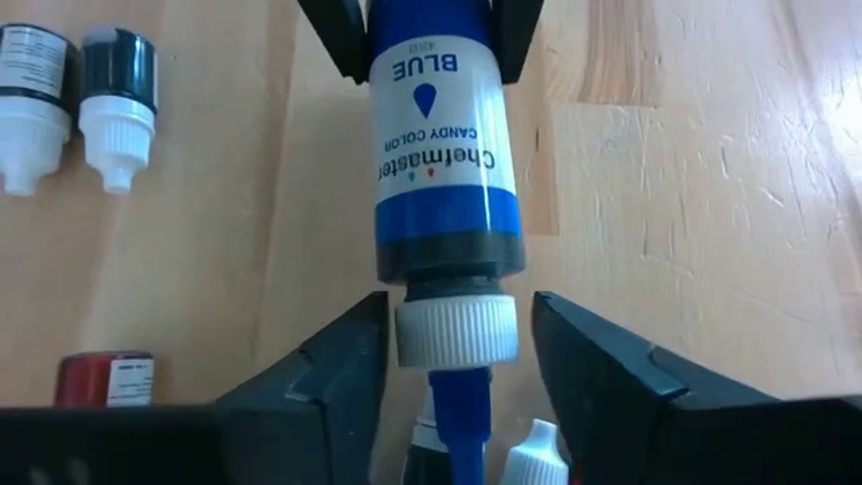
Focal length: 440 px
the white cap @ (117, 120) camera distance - 12 centimeters.
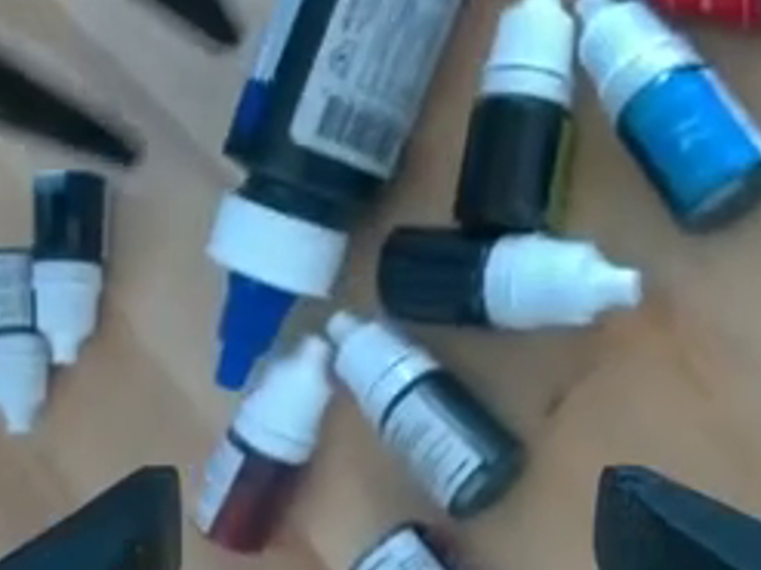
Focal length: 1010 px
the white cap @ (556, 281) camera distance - 18 centimeters.
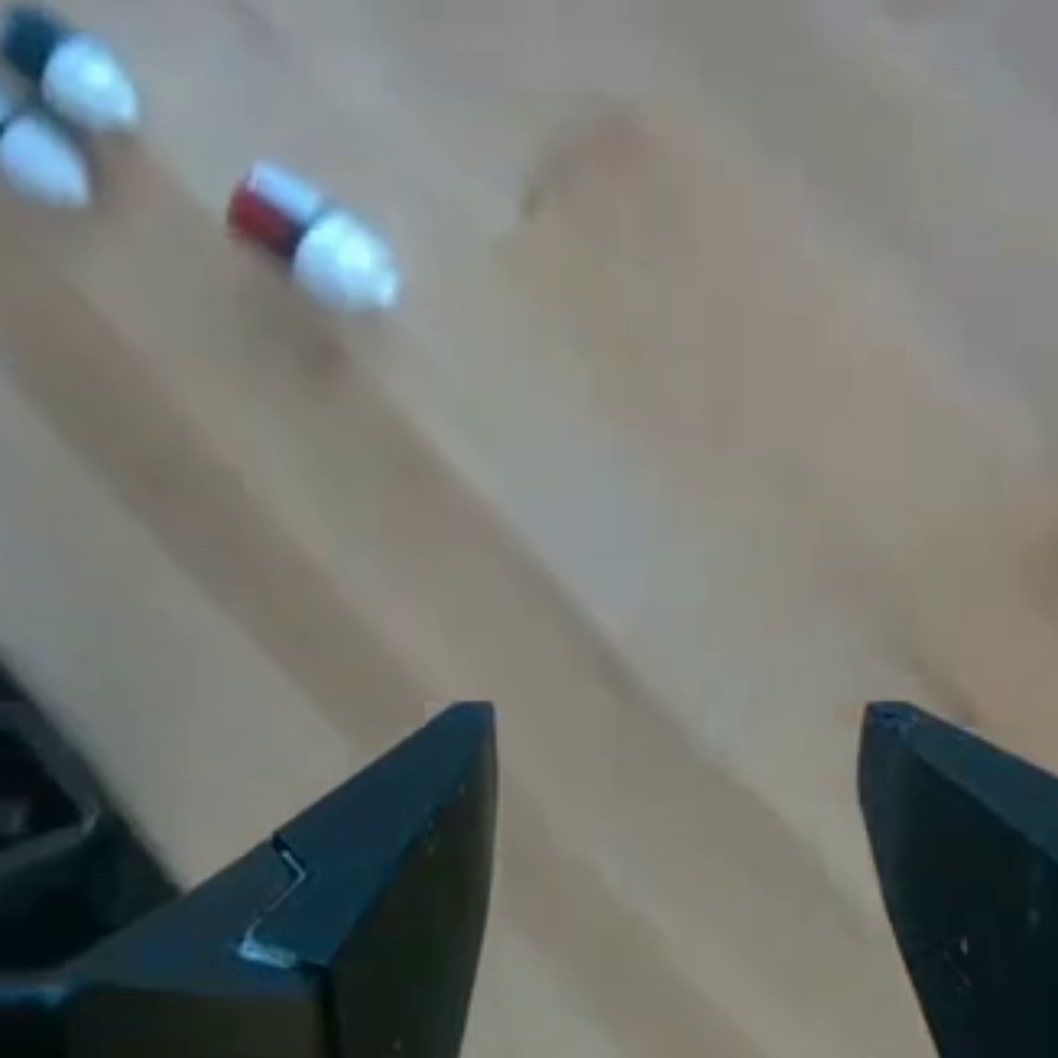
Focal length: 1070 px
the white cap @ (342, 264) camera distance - 25 centimeters.
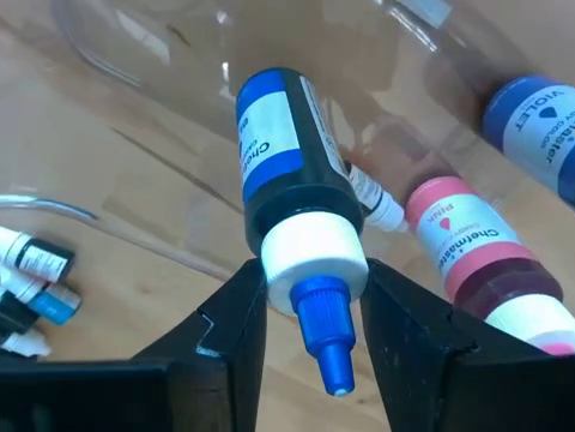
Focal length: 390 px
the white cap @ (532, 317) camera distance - 12 centimeters.
